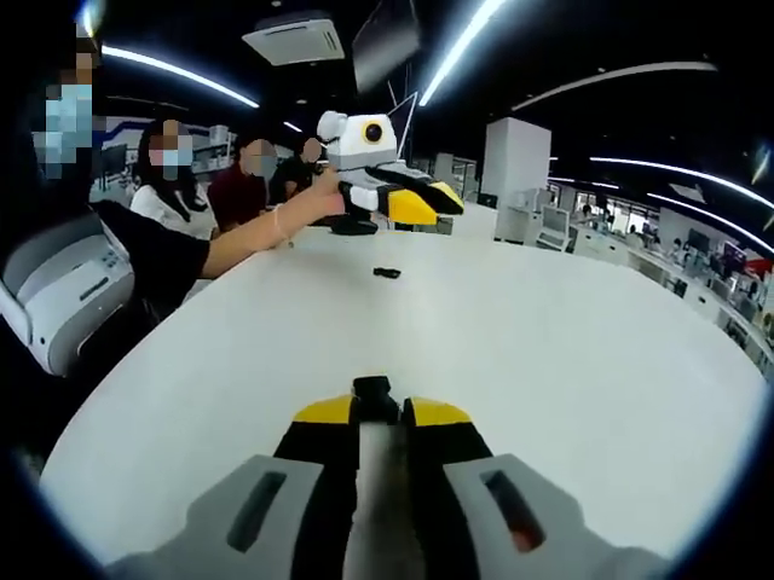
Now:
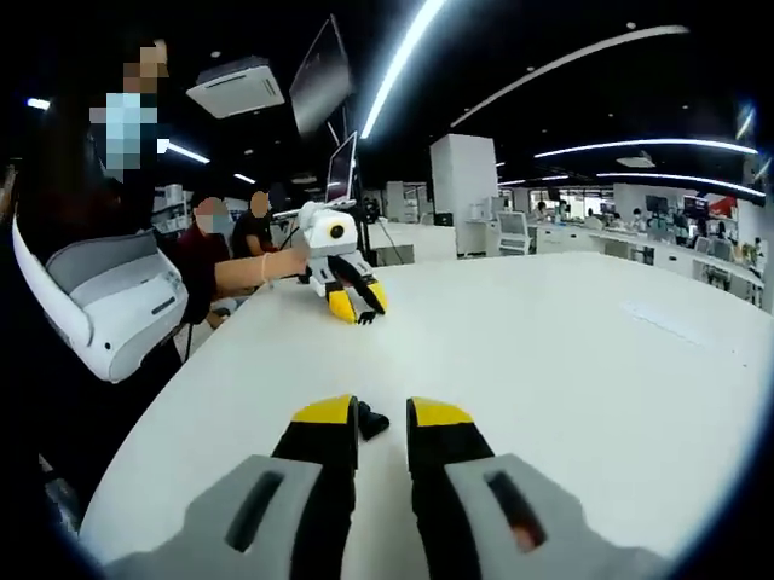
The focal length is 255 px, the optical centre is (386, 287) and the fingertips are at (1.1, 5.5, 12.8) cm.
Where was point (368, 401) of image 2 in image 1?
[384, 373]
